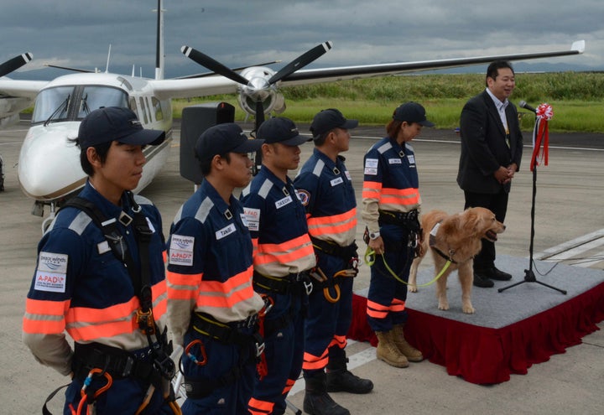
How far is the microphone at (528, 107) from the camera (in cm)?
657.8
